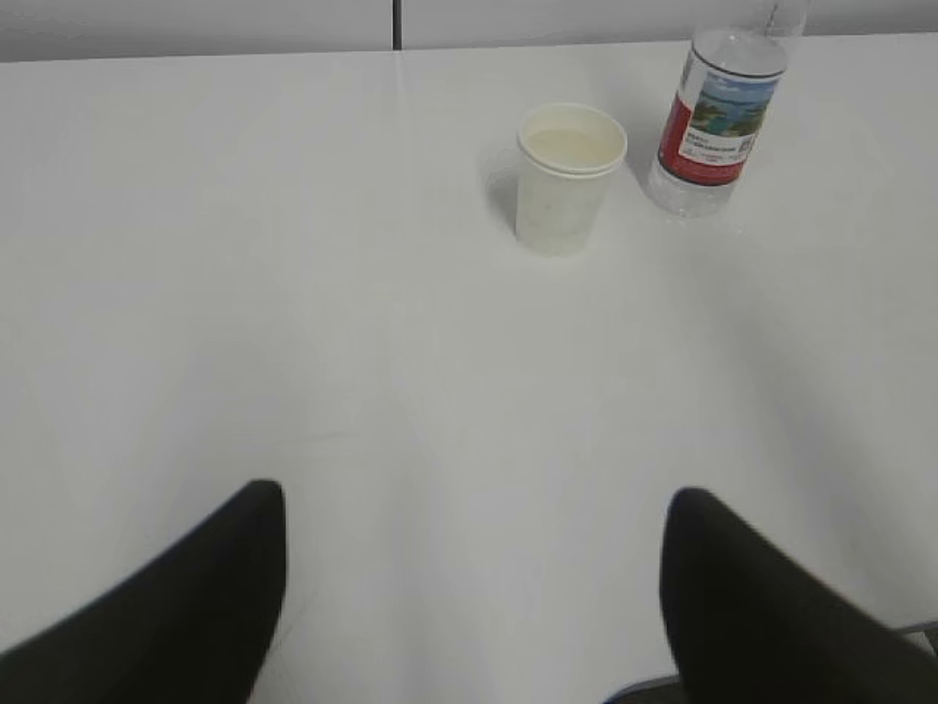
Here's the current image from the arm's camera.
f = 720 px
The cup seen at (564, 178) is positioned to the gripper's right.
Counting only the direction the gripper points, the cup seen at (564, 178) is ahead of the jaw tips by 34.9 centimeters.
